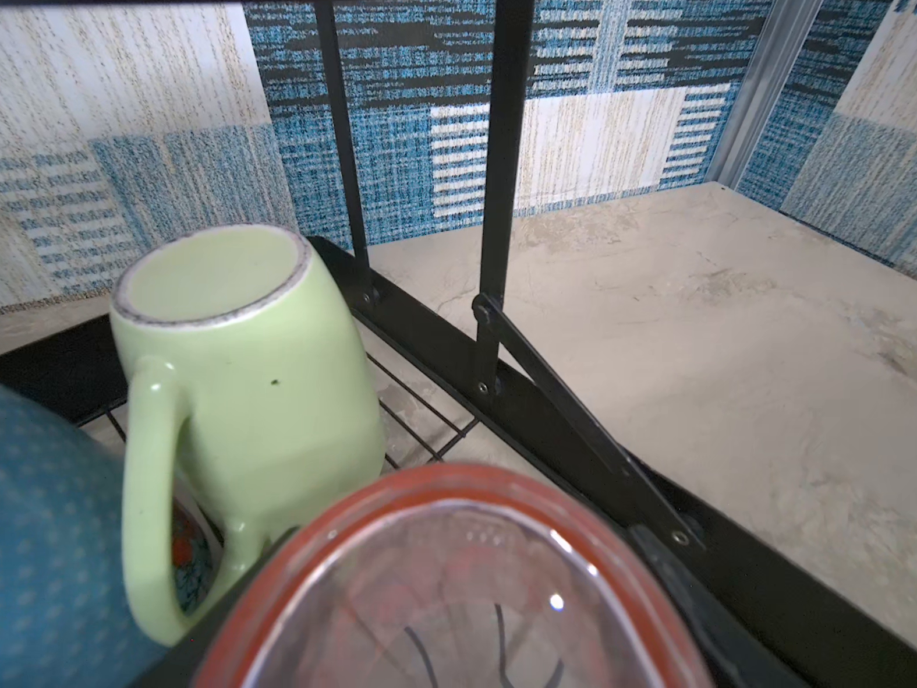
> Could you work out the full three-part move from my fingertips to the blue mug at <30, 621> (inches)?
left 4 inches / down 0 inches / back 0 inches
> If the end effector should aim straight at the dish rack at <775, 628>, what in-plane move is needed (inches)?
right 4 inches / down 3 inches
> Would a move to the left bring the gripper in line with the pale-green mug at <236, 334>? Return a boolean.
true
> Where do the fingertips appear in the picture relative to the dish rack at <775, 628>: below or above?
above
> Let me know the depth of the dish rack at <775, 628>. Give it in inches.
about 6 inches
